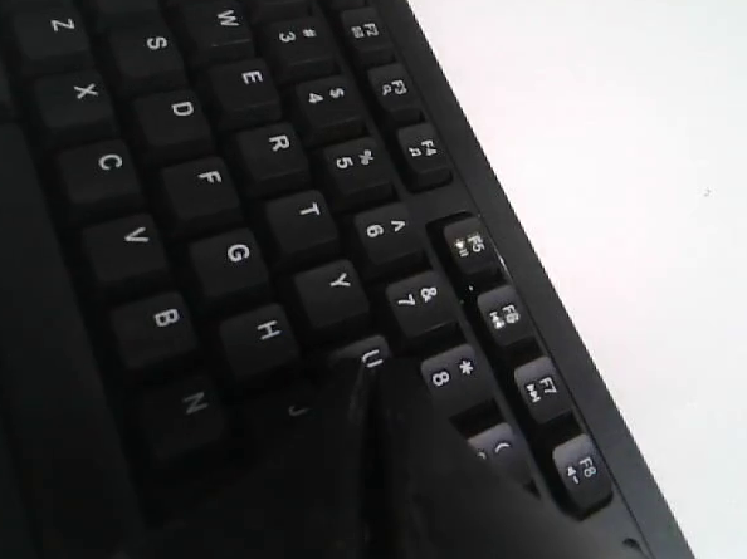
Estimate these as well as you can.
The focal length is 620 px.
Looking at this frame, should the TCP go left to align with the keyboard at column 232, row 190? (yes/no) yes
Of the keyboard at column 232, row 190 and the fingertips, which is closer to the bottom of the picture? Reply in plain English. The fingertips are nearer the bottom of the picture than the keyboard at column 232, row 190.
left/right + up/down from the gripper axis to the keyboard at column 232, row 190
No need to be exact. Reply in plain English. The alignment correction needed for the keyboard at column 232, row 190 in gripper coordinates is 3 cm left and 4 cm up.
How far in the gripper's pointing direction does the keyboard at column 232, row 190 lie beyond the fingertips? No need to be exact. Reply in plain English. Moving straight along its axis, the tool tip reaches the level of the keyboard at column 232, row 190 after 4 cm.
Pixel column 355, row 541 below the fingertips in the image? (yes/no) Yes.
